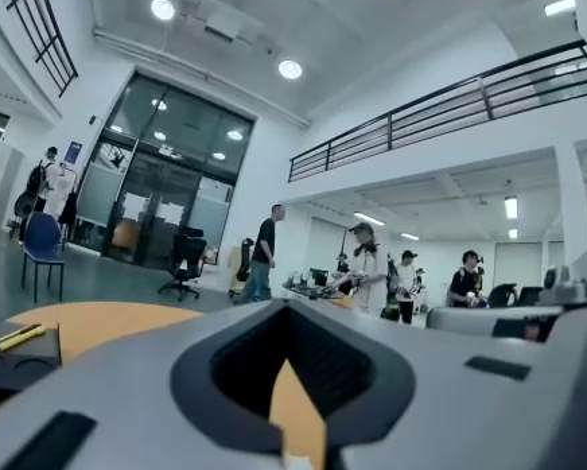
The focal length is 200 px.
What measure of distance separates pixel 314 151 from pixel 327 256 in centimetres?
287.4

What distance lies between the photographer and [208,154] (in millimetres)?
4285

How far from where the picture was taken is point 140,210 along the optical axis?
142.31 inches

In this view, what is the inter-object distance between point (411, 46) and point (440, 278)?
18.161 ft

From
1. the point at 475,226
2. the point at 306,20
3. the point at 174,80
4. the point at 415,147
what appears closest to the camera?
the point at 415,147

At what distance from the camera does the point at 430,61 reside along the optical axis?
7.470 ft

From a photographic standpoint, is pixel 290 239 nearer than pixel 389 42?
No

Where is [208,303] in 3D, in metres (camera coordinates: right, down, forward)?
(-1.310, 1.097, 3.012)

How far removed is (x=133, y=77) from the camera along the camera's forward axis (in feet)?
10.019

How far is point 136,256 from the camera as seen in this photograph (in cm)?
362.3

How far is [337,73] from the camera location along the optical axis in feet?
12.547

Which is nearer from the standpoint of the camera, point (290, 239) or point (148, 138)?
point (148, 138)

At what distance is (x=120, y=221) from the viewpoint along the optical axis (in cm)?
341.1

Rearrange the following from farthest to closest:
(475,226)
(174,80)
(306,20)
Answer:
(475,226), (174,80), (306,20)

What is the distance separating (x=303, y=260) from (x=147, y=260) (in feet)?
12.126

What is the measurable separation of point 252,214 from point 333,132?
270.4cm

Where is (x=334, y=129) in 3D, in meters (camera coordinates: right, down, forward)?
(0.939, -2.327, 4.091)

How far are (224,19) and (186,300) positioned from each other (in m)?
4.973

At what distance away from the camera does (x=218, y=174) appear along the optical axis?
445.2 cm

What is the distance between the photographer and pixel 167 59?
9.716ft

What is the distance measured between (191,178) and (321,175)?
2.882m

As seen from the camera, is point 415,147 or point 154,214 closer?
point 415,147

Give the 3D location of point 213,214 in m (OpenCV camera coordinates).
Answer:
(-1.859, -0.437, 4.504)
